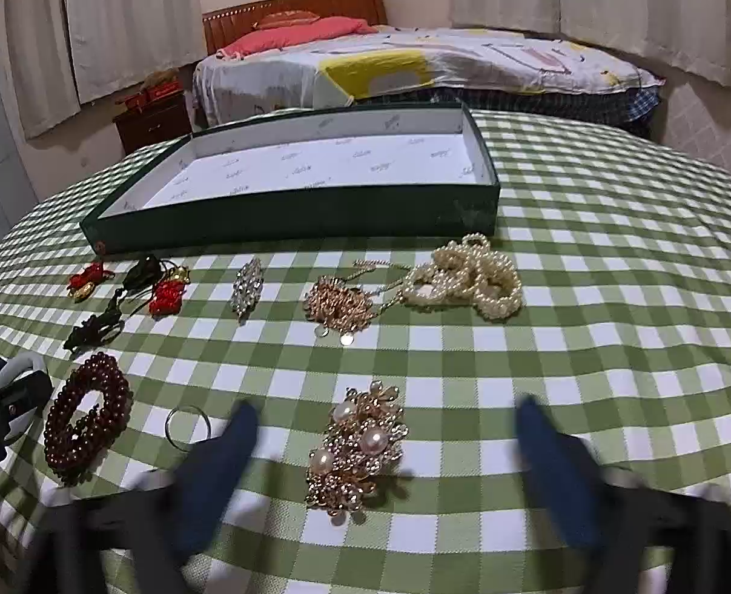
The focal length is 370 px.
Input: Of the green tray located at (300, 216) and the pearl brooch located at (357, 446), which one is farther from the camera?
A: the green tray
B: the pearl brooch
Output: A
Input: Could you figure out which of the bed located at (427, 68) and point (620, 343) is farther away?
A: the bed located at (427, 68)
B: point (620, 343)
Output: A
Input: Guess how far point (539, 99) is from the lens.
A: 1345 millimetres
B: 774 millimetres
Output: B
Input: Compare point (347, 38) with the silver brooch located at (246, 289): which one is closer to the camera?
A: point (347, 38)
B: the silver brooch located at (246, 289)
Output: B
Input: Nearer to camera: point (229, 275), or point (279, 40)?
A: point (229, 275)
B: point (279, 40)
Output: A
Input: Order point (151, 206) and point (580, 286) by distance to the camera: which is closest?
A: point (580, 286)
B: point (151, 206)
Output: A
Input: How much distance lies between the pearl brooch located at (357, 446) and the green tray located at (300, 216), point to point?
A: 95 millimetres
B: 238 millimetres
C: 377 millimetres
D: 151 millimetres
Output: D
